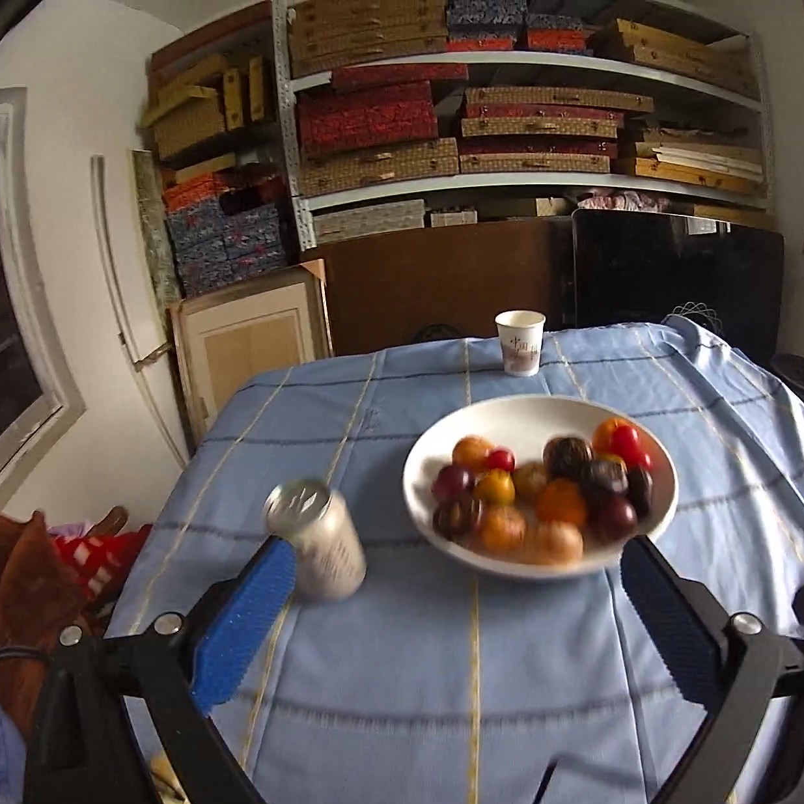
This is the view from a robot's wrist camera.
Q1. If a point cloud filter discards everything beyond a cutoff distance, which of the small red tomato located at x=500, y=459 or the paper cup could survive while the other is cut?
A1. the small red tomato

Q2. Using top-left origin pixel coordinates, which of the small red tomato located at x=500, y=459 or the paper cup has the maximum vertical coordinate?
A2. the small red tomato

